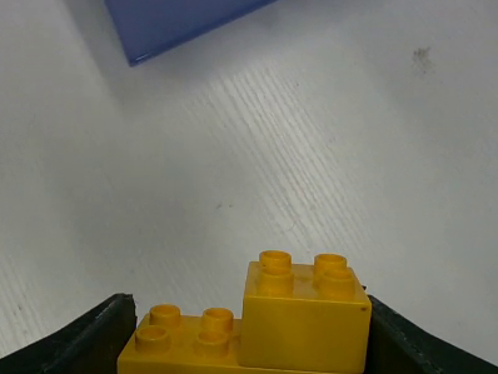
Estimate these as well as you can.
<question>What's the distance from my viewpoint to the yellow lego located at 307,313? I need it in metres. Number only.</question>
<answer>0.122</answer>
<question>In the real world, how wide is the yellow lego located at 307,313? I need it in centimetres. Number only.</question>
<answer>3.1</answer>
